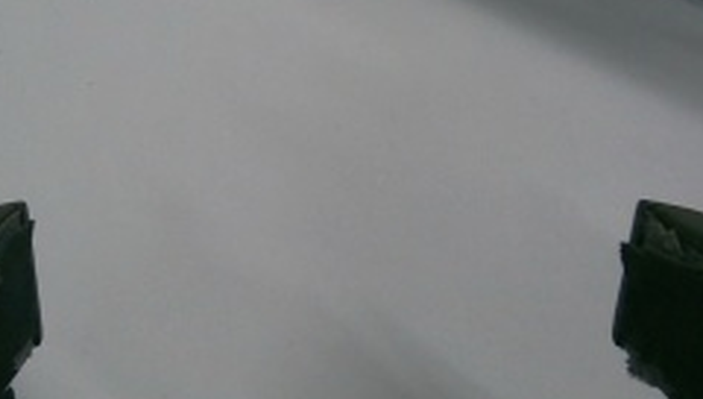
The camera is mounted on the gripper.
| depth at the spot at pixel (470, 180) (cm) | 17.1 |
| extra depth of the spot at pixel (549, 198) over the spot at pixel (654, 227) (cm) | 7.9 |
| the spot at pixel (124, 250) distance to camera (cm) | 15.8 |
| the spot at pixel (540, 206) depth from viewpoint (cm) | 16.7 |
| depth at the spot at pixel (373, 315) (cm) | 15.1 |
